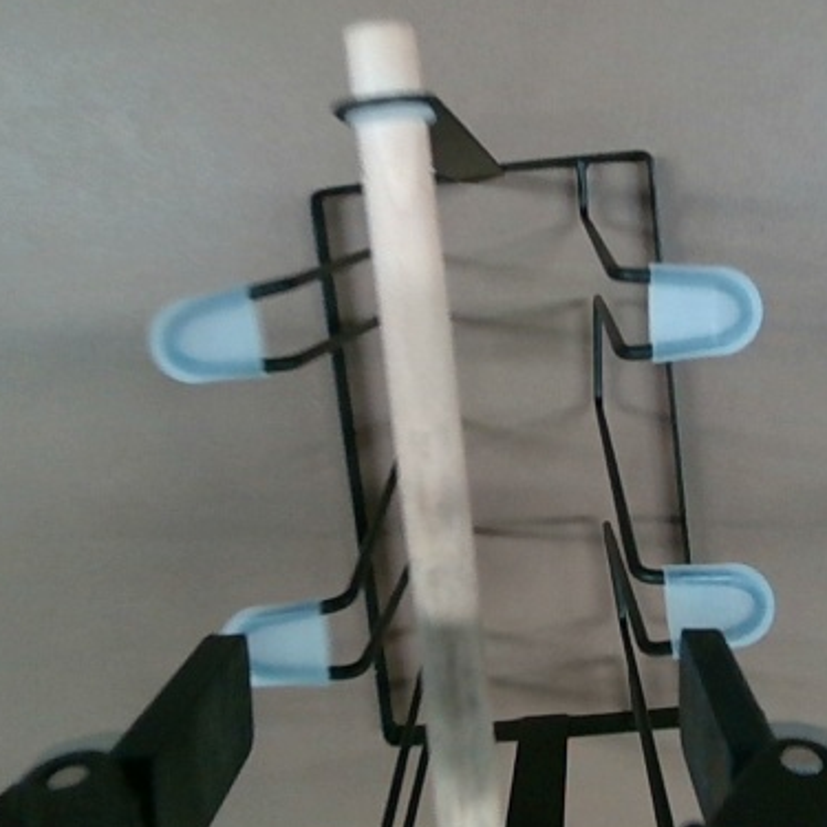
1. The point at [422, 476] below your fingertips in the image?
No
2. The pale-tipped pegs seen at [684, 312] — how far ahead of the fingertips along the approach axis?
Approx. 2.8 cm
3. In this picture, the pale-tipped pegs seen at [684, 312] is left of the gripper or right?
Right
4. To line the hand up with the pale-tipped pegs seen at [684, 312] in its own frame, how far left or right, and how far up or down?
4.6 cm right and 6.5 cm up
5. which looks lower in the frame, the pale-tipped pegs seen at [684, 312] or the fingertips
The fingertips
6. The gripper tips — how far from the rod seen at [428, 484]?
Approx. 3.5 cm
